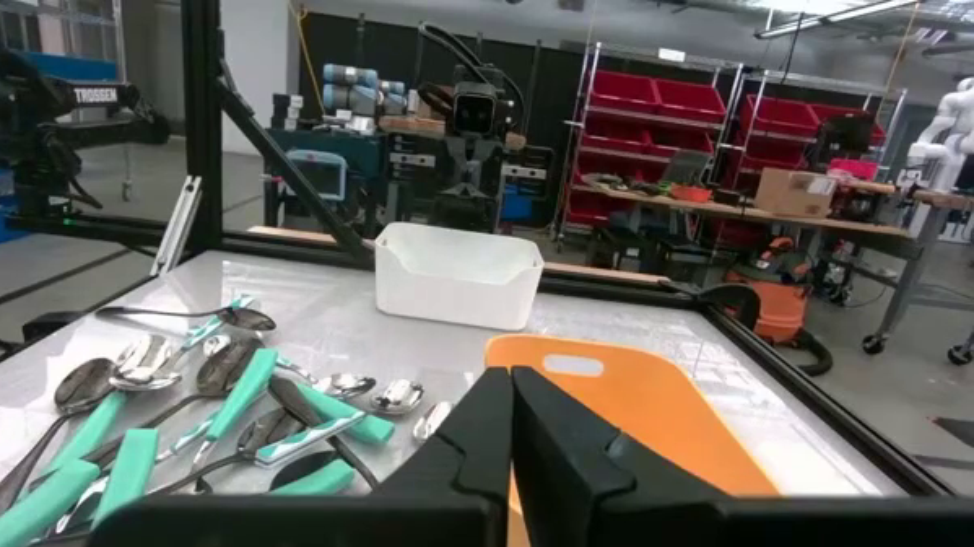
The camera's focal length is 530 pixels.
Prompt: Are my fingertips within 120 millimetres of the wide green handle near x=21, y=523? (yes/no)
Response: no

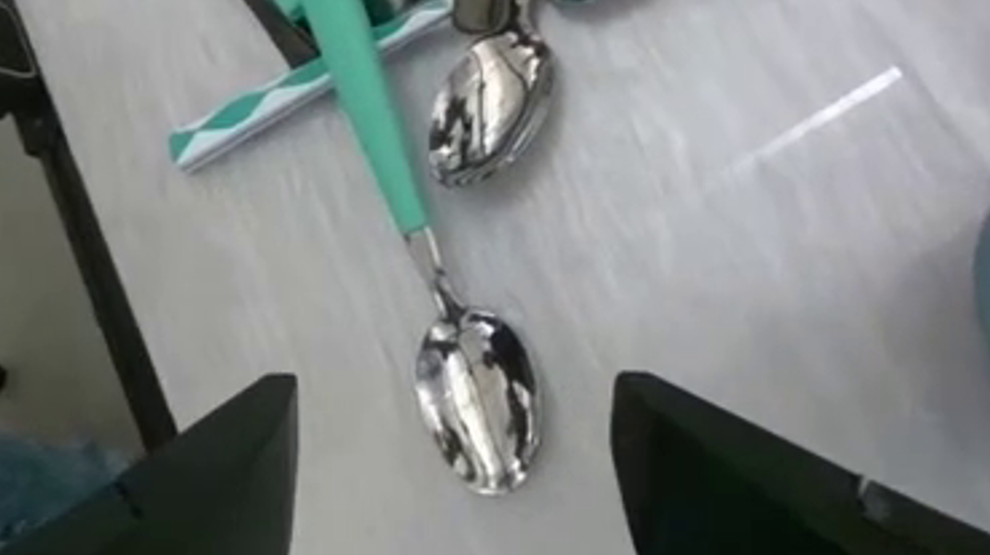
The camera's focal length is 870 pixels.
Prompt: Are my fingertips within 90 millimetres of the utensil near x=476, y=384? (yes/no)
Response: no

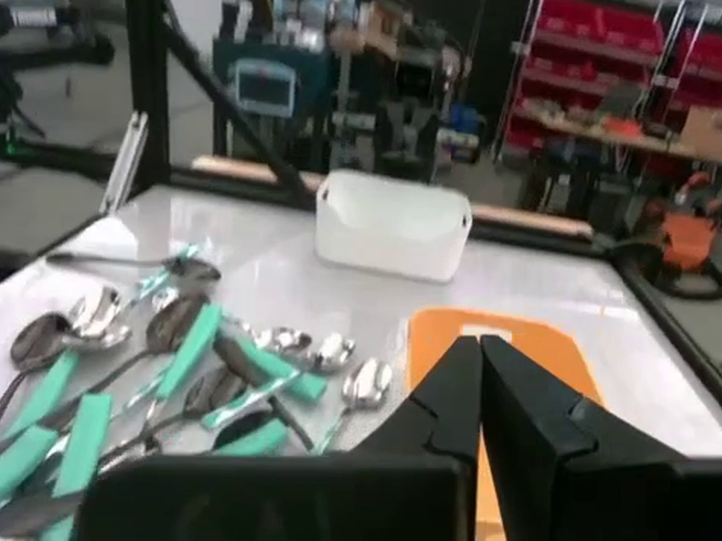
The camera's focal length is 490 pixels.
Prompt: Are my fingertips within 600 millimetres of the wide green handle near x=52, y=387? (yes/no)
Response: yes

